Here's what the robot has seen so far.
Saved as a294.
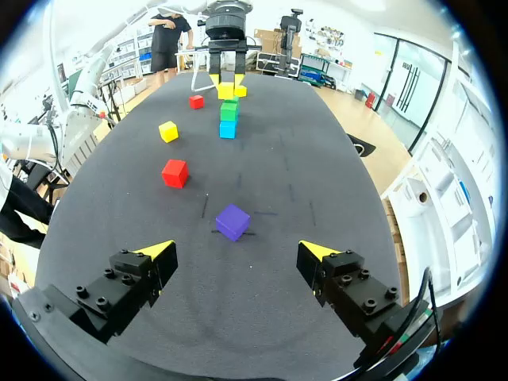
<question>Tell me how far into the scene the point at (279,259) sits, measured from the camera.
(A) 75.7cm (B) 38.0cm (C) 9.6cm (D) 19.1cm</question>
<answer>D</answer>
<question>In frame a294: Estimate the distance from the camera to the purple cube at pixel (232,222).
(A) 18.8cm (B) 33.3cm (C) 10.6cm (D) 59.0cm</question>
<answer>A</answer>
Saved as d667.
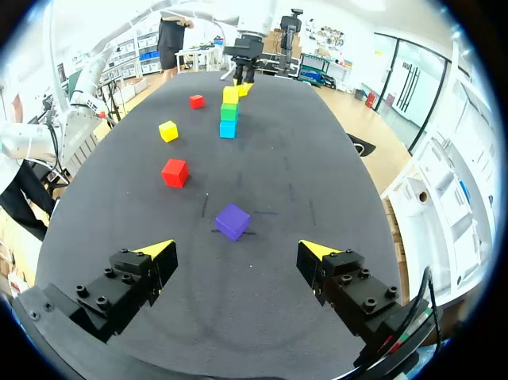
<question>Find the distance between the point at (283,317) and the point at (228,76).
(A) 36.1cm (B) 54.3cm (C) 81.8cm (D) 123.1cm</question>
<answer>C</answer>
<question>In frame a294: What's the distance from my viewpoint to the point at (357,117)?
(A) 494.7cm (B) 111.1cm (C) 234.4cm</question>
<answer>C</answer>
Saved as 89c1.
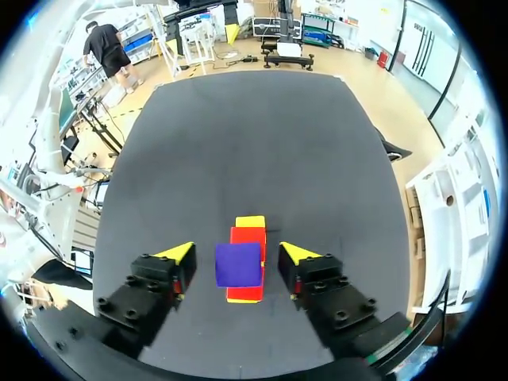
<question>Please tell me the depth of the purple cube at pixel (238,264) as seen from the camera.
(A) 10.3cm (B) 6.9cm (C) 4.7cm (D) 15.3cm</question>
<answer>A</answer>
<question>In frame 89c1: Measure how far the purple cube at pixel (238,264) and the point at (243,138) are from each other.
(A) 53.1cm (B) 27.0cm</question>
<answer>B</answer>
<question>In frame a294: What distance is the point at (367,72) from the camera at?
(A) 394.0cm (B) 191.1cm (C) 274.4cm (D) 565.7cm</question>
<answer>C</answer>
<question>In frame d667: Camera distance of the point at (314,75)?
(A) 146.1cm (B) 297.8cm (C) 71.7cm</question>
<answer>B</answer>
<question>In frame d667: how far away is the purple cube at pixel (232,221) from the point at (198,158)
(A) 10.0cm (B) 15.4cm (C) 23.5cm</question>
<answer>B</answer>
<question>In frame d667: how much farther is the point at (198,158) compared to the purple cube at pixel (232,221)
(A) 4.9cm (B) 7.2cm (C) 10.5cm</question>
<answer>C</answer>
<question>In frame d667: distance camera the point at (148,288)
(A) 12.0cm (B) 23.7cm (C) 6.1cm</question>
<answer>C</answer>
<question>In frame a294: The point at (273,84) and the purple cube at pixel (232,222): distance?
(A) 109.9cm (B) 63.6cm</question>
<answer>B</answer>
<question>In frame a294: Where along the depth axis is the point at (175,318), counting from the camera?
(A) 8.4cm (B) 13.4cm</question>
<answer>B</answer>
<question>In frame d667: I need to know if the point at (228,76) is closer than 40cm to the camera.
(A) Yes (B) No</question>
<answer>B</answer>
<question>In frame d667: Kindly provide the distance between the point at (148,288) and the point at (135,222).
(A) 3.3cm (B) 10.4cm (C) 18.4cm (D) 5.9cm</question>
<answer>C</answer>
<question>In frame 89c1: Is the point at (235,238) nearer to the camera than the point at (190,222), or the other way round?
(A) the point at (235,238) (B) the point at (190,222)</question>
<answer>A</answer>
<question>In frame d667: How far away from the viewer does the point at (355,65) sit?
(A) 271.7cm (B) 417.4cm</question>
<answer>A</answer>
